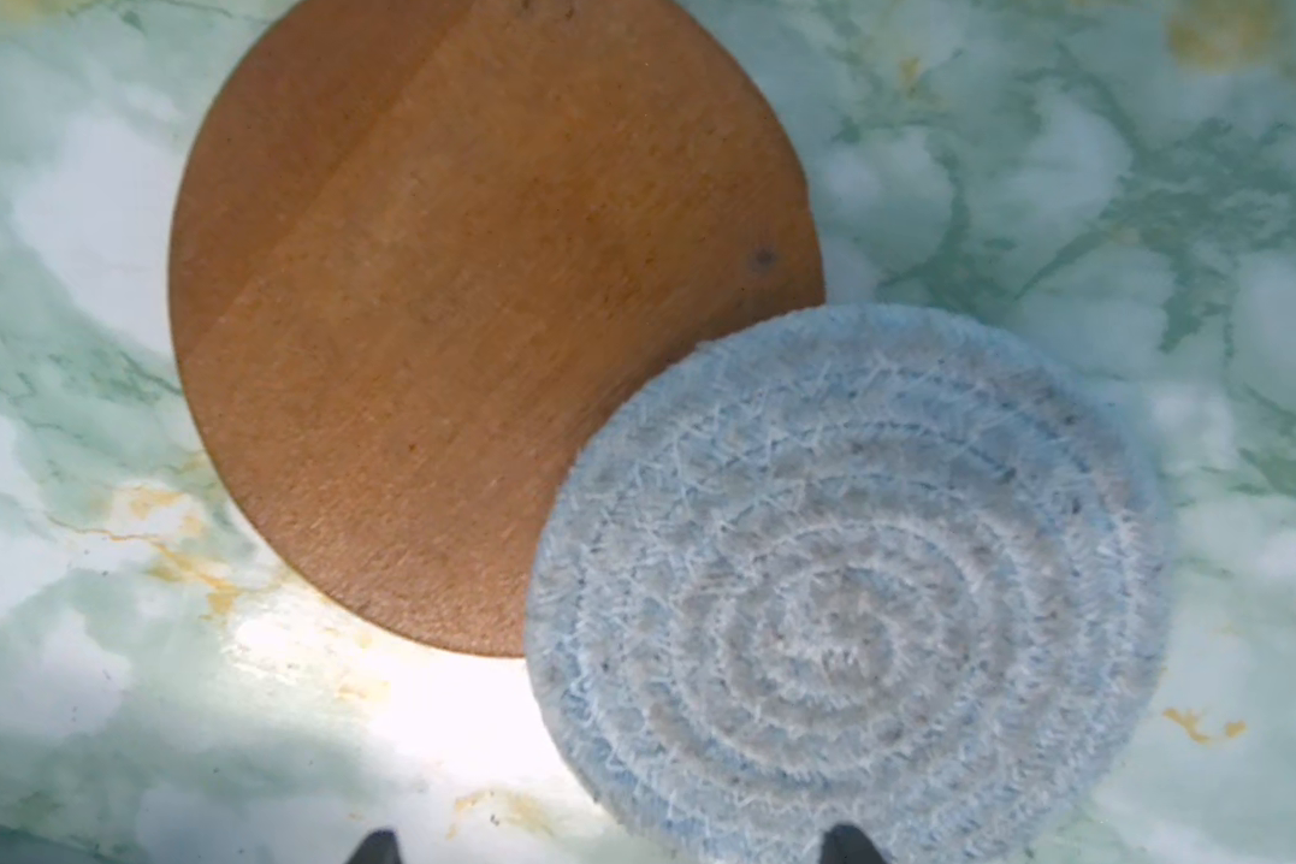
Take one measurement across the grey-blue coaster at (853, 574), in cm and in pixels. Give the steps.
Real size: about 10.3 cm
Edge pixels: (530, 593), (1166, 593)
Size in the image = 1166 - 530 = 636 px
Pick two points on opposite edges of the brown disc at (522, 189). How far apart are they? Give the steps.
Real size: about 10.7 cm
Edge pixels: (246, 512), (679, 8)
Size in the image = sqrt((679 - 246)^2 + (512 - 8)^2) = 664 px
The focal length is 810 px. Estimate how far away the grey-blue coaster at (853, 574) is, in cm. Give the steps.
Distance = focal length * real size / size in the image = 810 * 10.3 / 636 = 13.1 cm
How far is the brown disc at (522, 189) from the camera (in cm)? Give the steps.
Distance = focal length * real size / size in the image = 810 * 10.7 / 664 = 13.1 cm
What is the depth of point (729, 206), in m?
0.123
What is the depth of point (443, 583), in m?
0.144
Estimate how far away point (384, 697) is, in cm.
16.4
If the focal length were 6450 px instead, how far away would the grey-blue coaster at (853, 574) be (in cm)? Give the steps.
Distance = focal length * real size / size in the image = 6450 * 10.3 / 636 = 104.5 cm
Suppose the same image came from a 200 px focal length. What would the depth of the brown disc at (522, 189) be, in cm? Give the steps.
Distance = focal length * real size / size in the image = 200 * 10.7 / 664 = 3.2 cm
